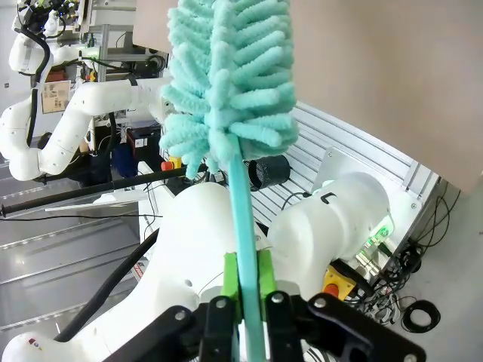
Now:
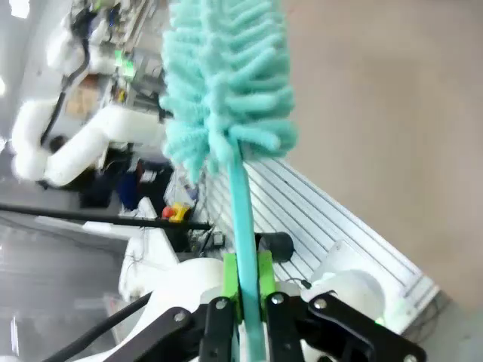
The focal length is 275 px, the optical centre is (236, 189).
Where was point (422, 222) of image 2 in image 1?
[402, 112]
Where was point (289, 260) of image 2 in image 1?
[288, 178]
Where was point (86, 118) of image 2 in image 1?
[64, 107]
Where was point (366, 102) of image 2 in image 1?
[322, 12]
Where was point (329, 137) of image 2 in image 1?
[296, 53]
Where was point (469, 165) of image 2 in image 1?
[434, 49]
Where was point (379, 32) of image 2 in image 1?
out of view
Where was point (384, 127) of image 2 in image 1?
[345, 30]
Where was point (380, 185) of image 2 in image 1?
[354, 85]
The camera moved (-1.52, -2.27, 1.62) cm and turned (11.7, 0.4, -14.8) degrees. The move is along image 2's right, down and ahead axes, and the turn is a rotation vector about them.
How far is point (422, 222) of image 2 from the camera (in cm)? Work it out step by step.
Same point in image 1: (402, 112)
Lens distortion: too large to triangulate
Estimated depth ≈ 29.7 cm
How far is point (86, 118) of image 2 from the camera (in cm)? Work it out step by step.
Same point in image 1: (64, 107)
Lens distortion: too large to triangulate
Estimated depth ≈ 239.1 cm
